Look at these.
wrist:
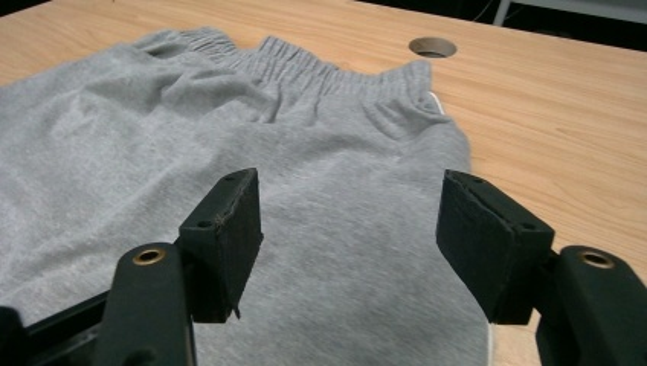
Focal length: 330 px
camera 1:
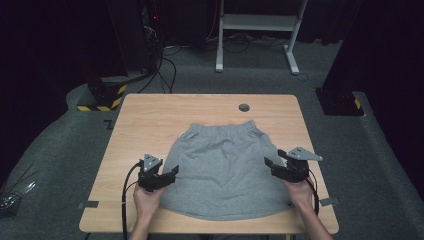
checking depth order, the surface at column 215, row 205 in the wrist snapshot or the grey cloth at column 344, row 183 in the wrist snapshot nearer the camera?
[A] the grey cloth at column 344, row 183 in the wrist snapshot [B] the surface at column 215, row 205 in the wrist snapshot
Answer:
B
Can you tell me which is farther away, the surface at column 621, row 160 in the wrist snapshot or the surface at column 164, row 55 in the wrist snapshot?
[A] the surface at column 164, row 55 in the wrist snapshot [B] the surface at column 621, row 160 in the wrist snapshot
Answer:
A
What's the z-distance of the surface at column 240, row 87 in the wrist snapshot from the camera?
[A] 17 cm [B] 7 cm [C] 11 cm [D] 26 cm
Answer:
D
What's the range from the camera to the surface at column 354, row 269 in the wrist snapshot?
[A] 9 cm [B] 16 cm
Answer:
B
